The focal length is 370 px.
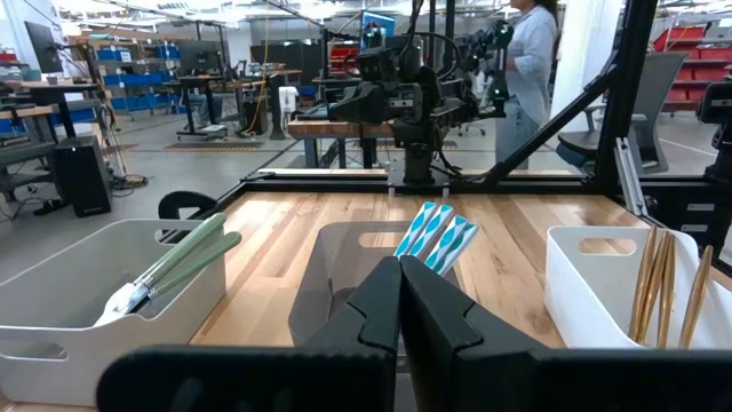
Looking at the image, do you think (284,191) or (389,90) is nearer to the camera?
(389,90)

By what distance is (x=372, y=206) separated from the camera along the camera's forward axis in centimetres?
68.4

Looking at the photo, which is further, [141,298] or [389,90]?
[389,90]

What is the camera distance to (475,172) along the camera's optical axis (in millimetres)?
782

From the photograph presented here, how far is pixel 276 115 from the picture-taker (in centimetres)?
504.7

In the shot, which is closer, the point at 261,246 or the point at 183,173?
the point at 261,246

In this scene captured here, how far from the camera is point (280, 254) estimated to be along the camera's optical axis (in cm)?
52.1

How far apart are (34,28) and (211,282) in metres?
4.38

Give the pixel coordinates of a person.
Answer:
(532, 46)

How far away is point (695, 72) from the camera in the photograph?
4.74 metres

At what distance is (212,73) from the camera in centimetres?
476.7

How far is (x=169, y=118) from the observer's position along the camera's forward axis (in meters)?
5.62

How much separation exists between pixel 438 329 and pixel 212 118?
19.092 feet

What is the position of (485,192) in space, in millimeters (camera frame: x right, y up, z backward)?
(232, 32, -734)

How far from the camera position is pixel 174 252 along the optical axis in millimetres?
387

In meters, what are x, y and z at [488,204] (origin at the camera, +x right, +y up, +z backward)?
(0.221, 0.009, -0.680)

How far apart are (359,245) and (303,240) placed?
0.533 feet

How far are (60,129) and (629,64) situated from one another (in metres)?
4.57
